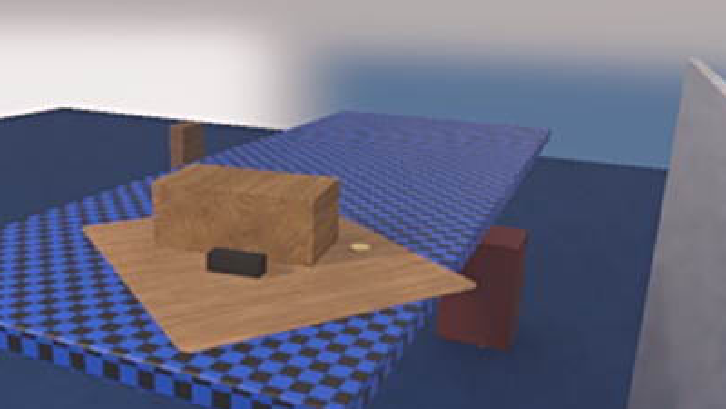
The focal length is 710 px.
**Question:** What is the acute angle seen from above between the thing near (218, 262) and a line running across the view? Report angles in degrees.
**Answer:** 15

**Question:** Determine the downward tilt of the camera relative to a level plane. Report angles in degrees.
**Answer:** 16

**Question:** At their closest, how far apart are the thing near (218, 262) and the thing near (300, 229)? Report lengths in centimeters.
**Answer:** 2.9

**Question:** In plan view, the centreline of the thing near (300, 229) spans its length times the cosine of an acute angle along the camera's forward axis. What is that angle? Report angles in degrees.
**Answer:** 77

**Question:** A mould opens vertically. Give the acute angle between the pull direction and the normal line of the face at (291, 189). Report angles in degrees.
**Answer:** 2

